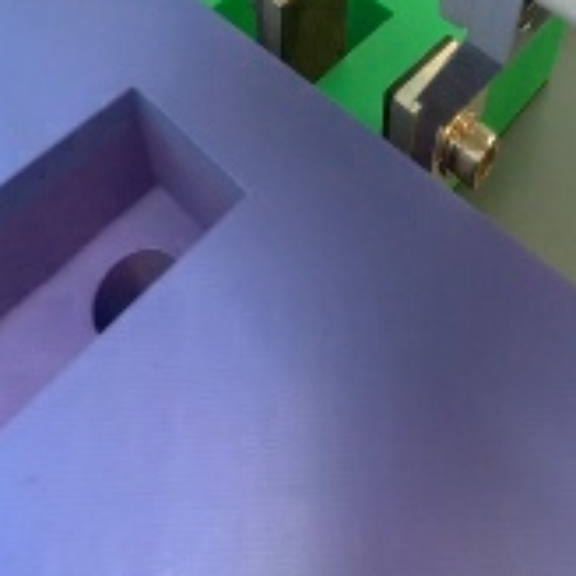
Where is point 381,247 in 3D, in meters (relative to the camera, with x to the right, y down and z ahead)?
(0.015, -0.005, 0.085)

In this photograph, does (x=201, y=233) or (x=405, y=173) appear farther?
(x=201, y=233)

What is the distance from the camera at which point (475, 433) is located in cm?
6.9

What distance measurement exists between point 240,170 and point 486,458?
5.3 cm

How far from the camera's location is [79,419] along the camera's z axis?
7.5 cm

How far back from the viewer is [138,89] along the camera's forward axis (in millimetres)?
109

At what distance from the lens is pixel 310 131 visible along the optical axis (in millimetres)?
99

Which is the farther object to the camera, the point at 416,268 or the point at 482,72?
the point at 482,72

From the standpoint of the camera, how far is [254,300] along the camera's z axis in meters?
0.08

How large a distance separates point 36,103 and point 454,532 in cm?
9.5

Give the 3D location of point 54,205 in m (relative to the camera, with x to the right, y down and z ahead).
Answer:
(-0.045, -0.012, 0.108)

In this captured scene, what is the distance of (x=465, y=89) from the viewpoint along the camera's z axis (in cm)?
10.7

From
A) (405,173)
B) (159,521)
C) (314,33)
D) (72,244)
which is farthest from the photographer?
(314,33)

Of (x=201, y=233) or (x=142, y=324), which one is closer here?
(x=142, y=324)

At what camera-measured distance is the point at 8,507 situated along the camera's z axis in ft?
0.23

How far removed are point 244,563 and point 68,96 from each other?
7.8 centimetres

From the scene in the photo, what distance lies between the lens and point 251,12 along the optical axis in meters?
0.18

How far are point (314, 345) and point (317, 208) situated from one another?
20 millimetres

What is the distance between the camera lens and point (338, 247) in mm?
86

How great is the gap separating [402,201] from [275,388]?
0.107 feet

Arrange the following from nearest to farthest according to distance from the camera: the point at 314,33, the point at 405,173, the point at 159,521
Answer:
the point at 159,521 → the point at 405,173 → the point at 314,33

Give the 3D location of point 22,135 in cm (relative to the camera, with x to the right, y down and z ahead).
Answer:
(-4.9, -2.1, 10.5)
